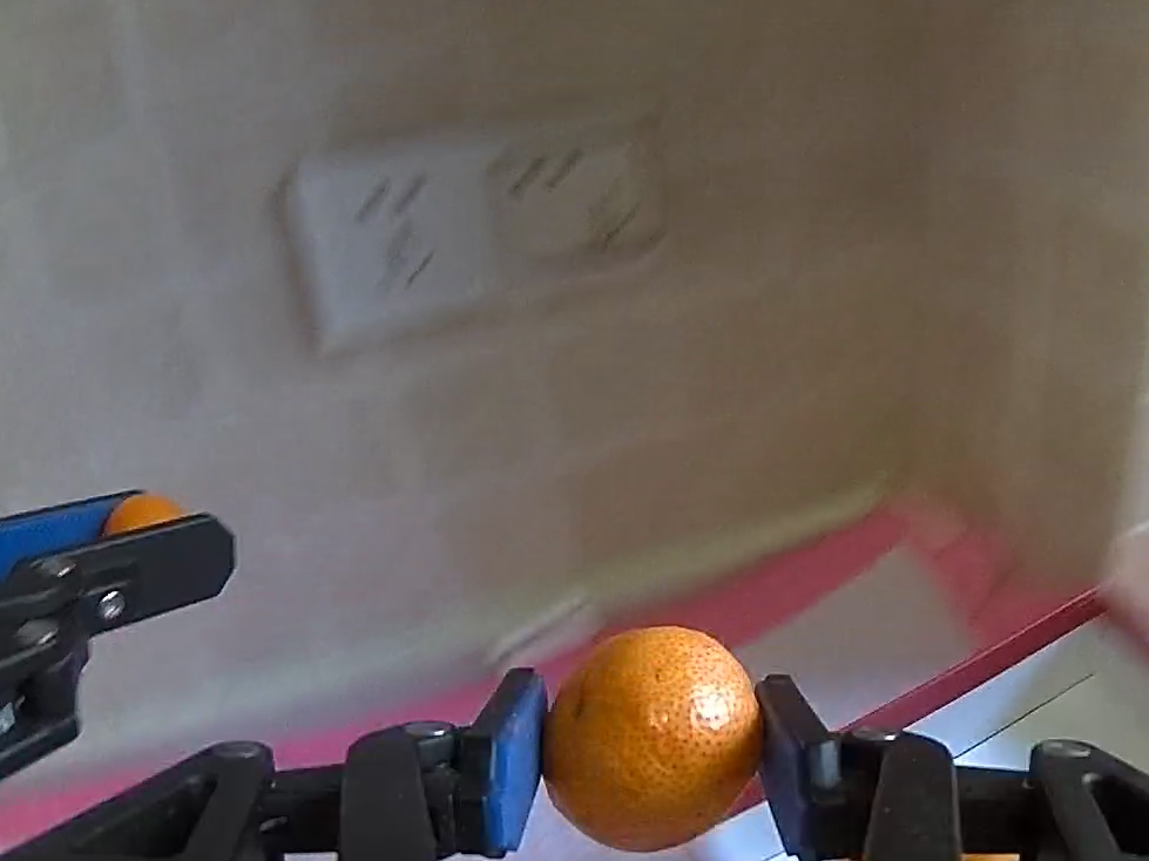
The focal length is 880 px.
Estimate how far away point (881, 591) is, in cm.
46.4
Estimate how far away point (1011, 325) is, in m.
0.391
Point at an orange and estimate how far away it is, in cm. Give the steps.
Location: (651, 734)
Endpoints: (577, 670), (728, 809)
Size in pixels = sqrt((728 - 577)^2 + (809 - 670)^2) = 205 px
True size ≈ 3.0 cm
Distance = focal length * true size / size in pixels = 880 * 3.0 / 205 = 12.9 cm
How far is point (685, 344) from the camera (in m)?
0.454
